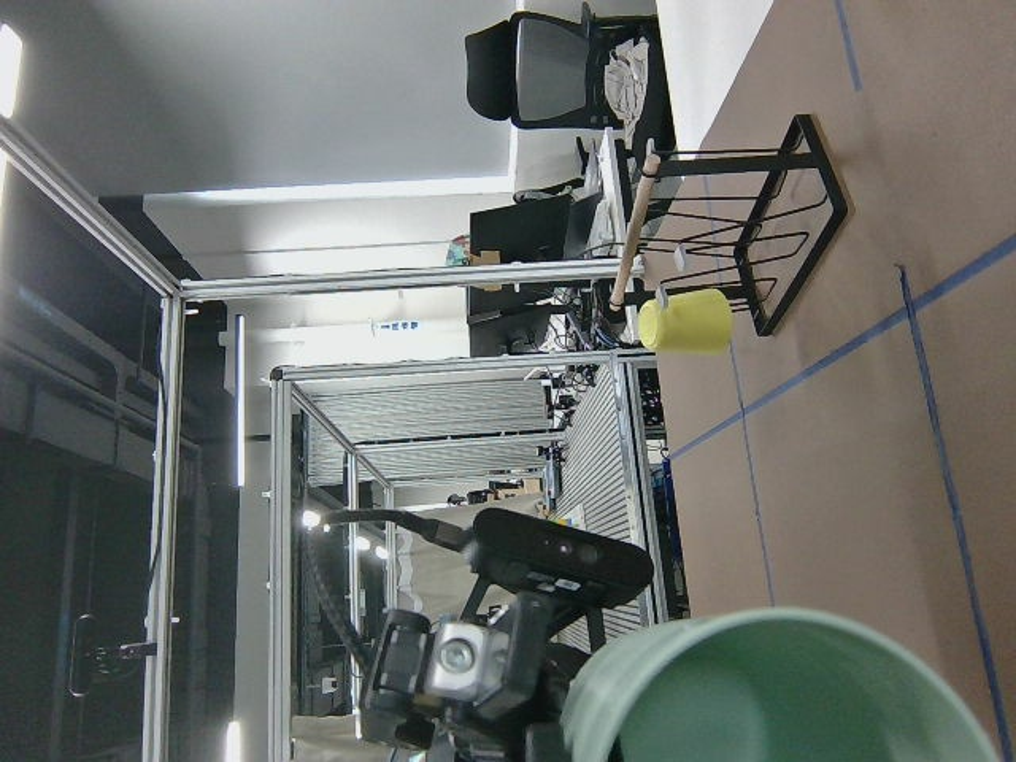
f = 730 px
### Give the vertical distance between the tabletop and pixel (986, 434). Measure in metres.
0.000

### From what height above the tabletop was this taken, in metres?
0.349

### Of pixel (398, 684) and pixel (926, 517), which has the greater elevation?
pixel (398, 684)

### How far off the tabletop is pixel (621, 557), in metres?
0.293

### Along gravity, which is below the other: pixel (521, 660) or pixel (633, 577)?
pixel (633, 577)

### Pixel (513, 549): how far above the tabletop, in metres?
0.340

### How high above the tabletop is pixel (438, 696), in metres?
0.371

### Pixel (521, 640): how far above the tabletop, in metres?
0.342

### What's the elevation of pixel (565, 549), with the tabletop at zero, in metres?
0.318

